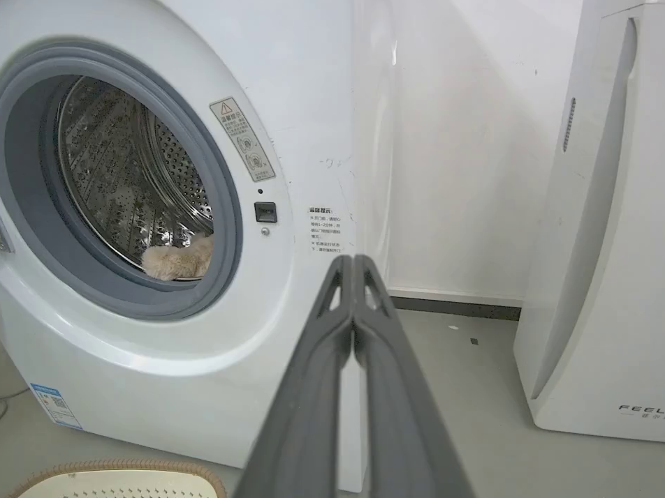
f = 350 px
Report the point-to-point distance between the plush toy near column 178, row 260 and the spot at column 582, row 386. I need it in mm. Number only. Answer "none" if you can't see it.
683
Which lies at a shorter distance from the camera: the spot at column 84, row 361 or the spot at column 381, row 80?
spot at column 381, row 80
Nearer to camera: the spot at column 250, row 273, or the spot at column 364, row 176?
spot at column 364, row 176
